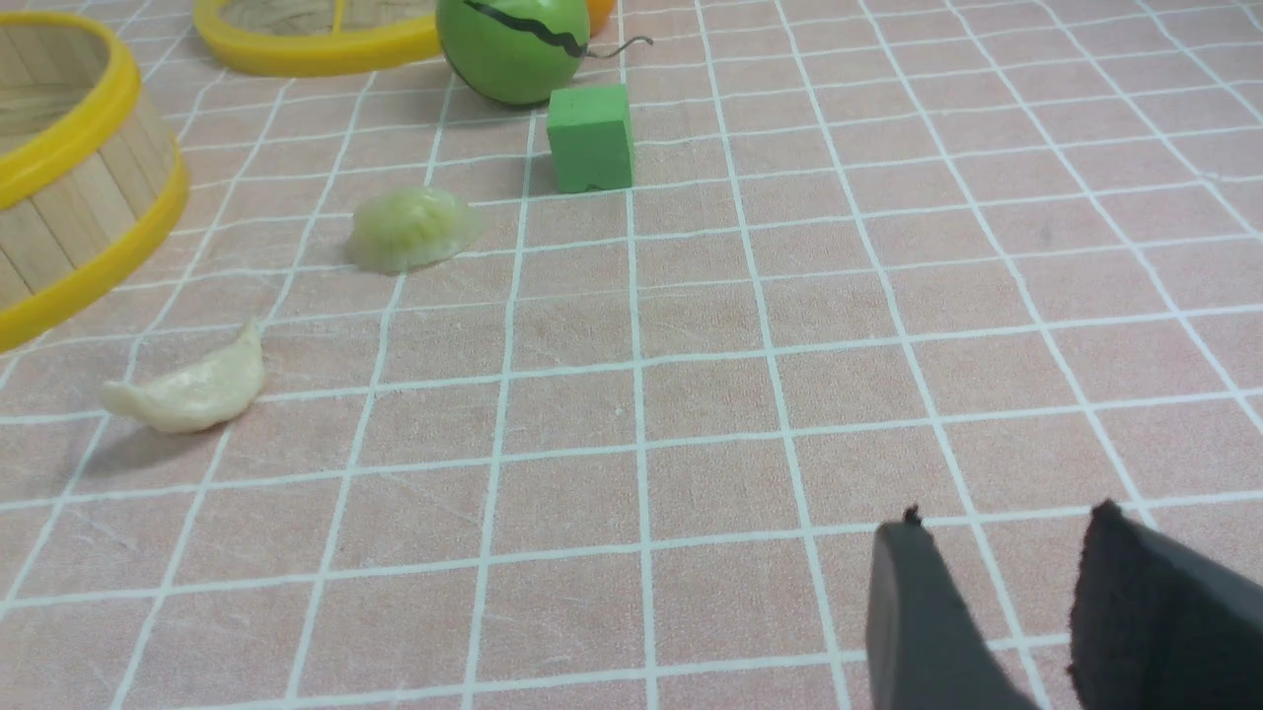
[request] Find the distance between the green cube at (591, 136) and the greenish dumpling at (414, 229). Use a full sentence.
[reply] The Euclidean distance from the green cube at (591, 136) to the greenish dumpling at (414, 229) measures 8.6 cm.
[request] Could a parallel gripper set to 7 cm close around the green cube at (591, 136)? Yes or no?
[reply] Yes.
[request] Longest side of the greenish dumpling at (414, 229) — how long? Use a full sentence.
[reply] Tip to tip, the greenish dumpling at (414, 229) measures about 5.7 cm.
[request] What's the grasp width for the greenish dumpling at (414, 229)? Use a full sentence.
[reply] A grasp on the greenish dumpling at (414, 229) requires a jaw opening of about 3.3 cm.
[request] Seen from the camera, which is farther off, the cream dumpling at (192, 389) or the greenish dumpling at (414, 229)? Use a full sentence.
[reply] Depth comparison of the cream dumpling at (192, 389) and the greenish dumpling at (414, 229): the farther is the greenish dumpling.
